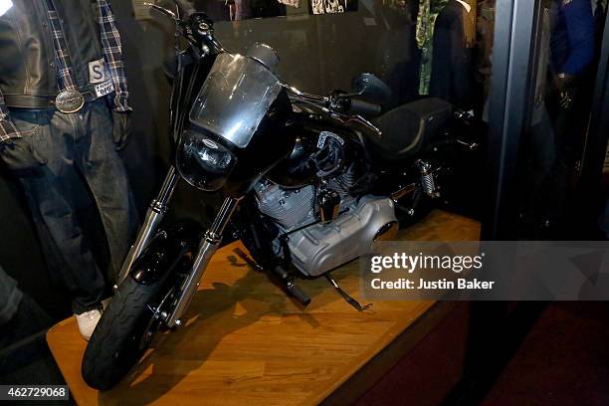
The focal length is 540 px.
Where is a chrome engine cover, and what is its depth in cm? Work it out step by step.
Location: (328, 236)
Opposite edges: (260, 210), (394, 232)
Span in the image = √((394 - 260)² + (232 - 210)²) = 136 px
Real span ≈ 59.0 cm
Distance = focal length × real span / span in the image = 540 × 59.0 / 136 = 234.3 cm
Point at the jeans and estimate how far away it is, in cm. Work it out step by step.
Location: (63, 195)
Opposite edges: (63, 113), (95, 306)
Span in the image = √((95 - 63)² + (306 - 113)²) = 196 px
Real span ≈ 85.6 cm
Distance = focal length × real span / span in the image = 540 × 85.6 / 196 = 235.8 cm
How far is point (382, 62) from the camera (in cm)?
333.3
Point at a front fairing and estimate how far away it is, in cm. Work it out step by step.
Location: (233, 124)
Opposite edges: (203, 189), (260, 63)
Span in the image = √((260 - 203)² + (189 - 63)²) = 138 px
Real span ≈ 46.3 cm
Distance = focal length × real span / span in the image = 540 × 46.3 / 138 = 181.2 cm
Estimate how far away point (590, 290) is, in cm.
279.2
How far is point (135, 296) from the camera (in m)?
1.95
